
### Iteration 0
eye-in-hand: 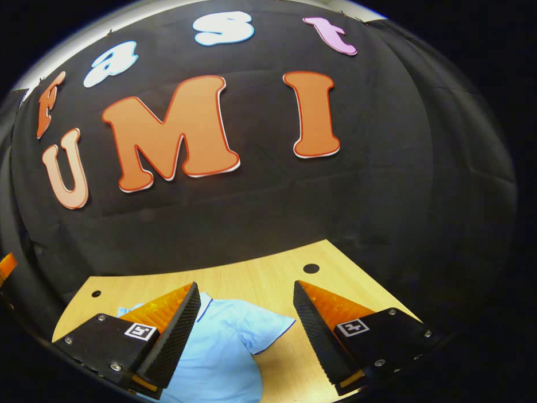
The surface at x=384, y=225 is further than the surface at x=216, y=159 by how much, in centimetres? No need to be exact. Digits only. 20
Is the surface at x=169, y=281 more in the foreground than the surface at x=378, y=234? yes

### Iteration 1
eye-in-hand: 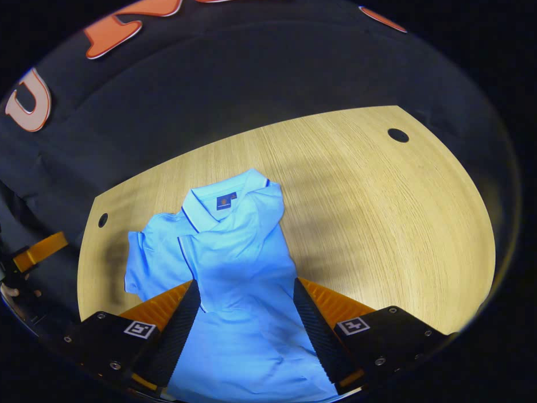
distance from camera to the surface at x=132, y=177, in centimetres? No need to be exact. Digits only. 46
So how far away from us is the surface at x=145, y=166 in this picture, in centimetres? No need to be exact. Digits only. 44

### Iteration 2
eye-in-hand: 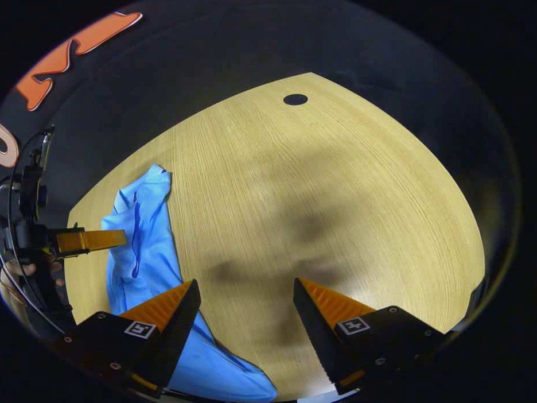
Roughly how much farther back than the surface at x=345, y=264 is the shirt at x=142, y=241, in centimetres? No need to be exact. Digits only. 8
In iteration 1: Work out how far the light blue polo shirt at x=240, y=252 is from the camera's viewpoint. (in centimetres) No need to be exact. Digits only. 26

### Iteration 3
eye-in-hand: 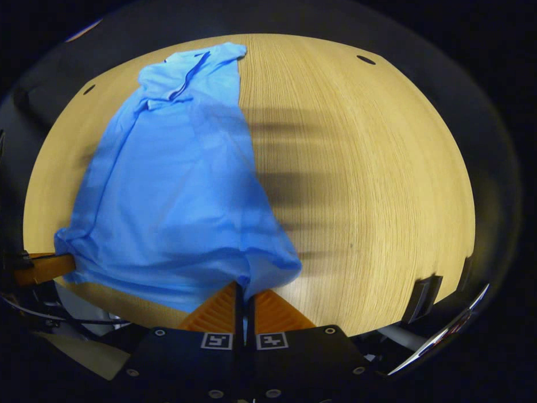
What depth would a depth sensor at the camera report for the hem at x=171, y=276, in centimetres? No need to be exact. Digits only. 15
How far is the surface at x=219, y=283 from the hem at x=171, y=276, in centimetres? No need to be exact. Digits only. 5
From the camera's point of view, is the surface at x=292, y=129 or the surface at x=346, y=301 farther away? surface at x=292, y=129
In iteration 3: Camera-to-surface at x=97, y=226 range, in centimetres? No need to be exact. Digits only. 15
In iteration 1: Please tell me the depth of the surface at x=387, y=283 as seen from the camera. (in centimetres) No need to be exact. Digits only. 19
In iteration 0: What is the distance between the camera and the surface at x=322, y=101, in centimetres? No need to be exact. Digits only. 45
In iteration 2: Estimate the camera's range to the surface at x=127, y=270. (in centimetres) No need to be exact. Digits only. 22
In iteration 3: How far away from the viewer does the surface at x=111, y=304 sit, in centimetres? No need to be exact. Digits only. 14
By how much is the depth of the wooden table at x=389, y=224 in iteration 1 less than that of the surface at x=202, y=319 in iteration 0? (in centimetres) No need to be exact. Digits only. 13
